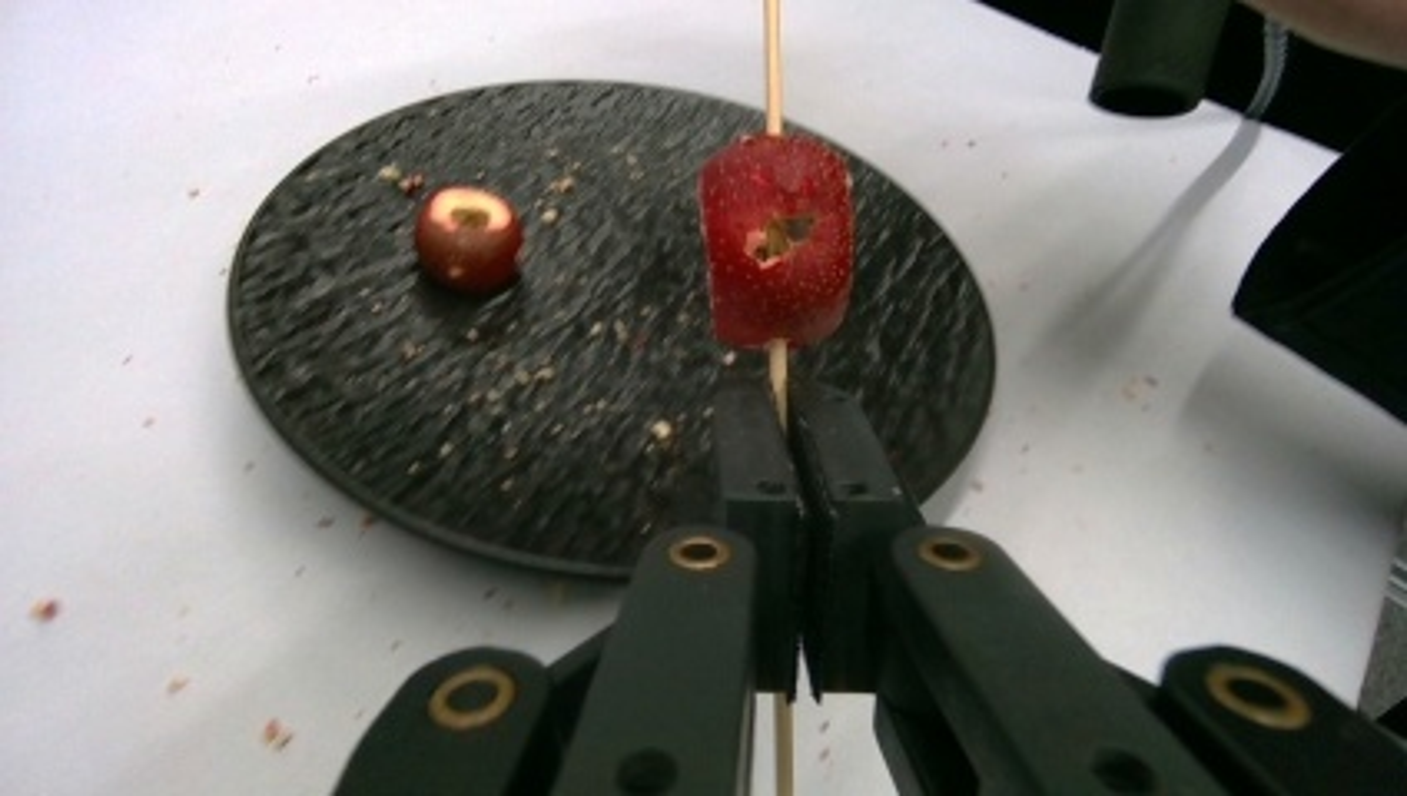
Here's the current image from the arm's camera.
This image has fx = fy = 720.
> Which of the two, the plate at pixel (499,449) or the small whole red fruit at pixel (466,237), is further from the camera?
The more distant is the small whole red fruit.
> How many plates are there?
There is one plate.
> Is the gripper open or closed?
The gripper is closed around a thin wooden stick.
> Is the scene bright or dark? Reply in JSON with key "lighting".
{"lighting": "bright"}
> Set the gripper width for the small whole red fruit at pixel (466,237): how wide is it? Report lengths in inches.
Maybe 1in.
